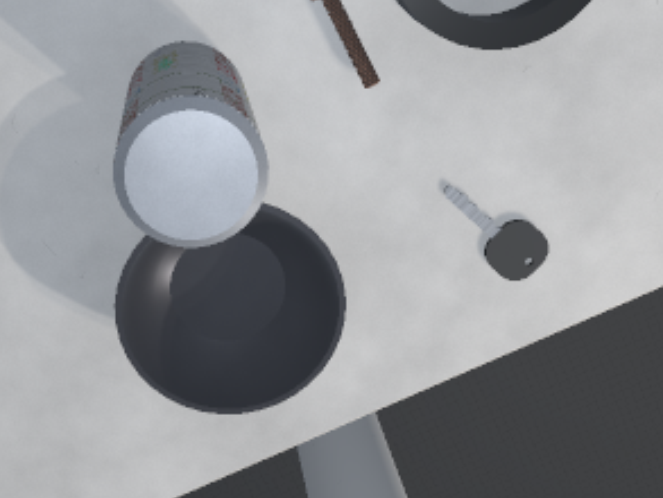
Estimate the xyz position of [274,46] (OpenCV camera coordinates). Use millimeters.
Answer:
(-26, -90, 491)

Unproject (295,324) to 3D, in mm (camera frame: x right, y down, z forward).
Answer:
(-18, 36, 524)

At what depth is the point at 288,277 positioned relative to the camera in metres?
0.521

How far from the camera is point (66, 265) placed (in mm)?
510

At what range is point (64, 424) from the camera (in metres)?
0.536

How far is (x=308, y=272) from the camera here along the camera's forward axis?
514mm

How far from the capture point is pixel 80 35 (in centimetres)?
47.7

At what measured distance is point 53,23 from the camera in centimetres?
47.4

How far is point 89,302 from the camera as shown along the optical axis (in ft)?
1.696

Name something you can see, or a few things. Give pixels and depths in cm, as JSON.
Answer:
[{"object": "bolt", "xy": [342, 23], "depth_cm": 48.1}, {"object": "bowl", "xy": [231, 315], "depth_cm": 52.5}, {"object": "key", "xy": [505, 241], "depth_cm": 53.3}, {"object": "can", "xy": [188, 148], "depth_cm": 36.4}]

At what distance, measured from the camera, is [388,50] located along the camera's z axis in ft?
1.636
